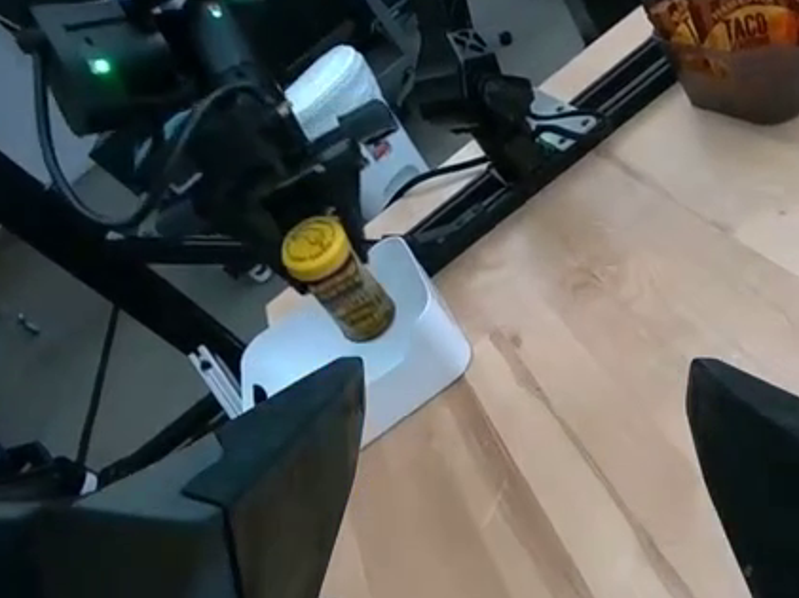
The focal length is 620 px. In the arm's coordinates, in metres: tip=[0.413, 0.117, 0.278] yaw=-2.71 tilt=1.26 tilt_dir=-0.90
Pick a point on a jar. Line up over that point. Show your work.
Jar: at (348, 306)
Going straight down, the gripper lands: below the image
Gap right in the image ≈ -0.218 m
Gap up in the image ≈ 0.247 m
Image right, in the arm's axes = (cos(yaw), sin(yaw)) = (cos(-2.71), sin(-2.71)) = (-0.908, -0.418)
Image up, in the arm's axes = (-sin(yaw), cos(yaw)) = (0.418, -0.908)
Move = gap right × image right + gap up × image up = -0.218 × (-0.908, -0.418) + 0.247 × (0.418, -0.908) = (0.301, -0.133) m
Goal = tip + move = (0.413, 0.117) + (0.301, -0.133) = (0.714, -0.016) m
Length of the move = √(0.301² + (-0.133)²) = 0.329 m
Lined up before moving (within 0.02 m)? 0.329 ≥ 0.02, so no
